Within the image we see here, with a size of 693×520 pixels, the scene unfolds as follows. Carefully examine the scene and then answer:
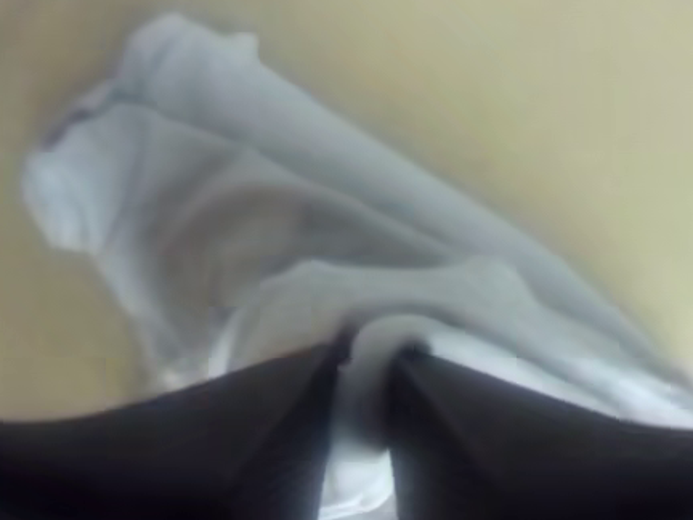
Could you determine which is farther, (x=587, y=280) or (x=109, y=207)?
(x=109, y=207)

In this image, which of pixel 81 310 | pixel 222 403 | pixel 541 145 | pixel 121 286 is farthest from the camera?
pixel 81 310

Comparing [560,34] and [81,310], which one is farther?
[81,310]

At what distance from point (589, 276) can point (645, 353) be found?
0.051 meters

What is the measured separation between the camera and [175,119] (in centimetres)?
34.4

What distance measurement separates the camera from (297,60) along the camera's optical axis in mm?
381

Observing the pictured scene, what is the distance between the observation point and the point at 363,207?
0.952 feet

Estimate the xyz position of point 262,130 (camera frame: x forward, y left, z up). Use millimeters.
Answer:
(319, 50, 76)

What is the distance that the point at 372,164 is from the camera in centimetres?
30.5

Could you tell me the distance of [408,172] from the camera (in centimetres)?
30.5

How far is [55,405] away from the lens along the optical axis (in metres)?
0.375

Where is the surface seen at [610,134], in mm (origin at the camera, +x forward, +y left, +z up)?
(285, -152, 70)

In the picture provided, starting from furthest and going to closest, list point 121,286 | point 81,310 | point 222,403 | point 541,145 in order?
1. point 81,310
2. point 121,286
3. point 541,145
4. point 222,403

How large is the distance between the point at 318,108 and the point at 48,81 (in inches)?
14.08

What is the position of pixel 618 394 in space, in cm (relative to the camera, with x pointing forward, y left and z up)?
(23.2, -12.6, -6.5)

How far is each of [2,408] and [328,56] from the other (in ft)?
1.301

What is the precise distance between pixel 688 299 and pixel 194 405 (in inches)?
10.53

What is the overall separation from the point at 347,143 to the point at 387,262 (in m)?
0.079

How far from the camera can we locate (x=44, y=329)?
0.400 m

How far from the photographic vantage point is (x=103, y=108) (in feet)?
1.215

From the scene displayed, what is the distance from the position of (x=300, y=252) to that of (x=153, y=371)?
14.1 cm

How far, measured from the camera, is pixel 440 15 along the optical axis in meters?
0.348
